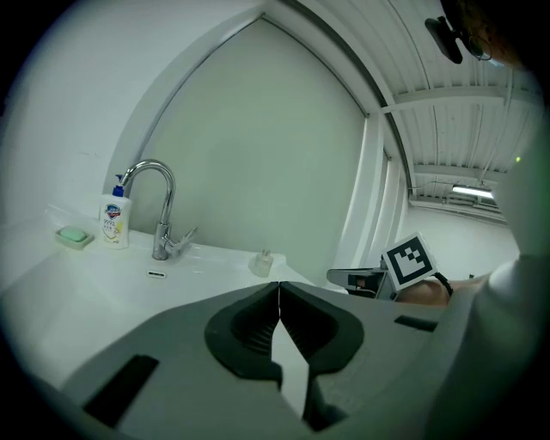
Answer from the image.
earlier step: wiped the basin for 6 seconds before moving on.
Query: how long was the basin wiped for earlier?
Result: it was wiped for 6 seconds.
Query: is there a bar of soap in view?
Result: yes, there's a green bar of soap on the left.
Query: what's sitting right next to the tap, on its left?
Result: a white pump bottle with a blue top is next to the tap.
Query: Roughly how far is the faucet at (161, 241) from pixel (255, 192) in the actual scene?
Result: roughly 443 millimeters
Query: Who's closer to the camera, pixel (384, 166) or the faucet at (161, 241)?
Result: the faucet at (161, 241)
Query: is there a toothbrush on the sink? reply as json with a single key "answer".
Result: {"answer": "no"}
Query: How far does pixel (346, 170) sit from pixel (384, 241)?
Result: roughly 1324 millimeters
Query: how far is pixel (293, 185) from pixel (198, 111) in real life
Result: roughly 601 millimeters
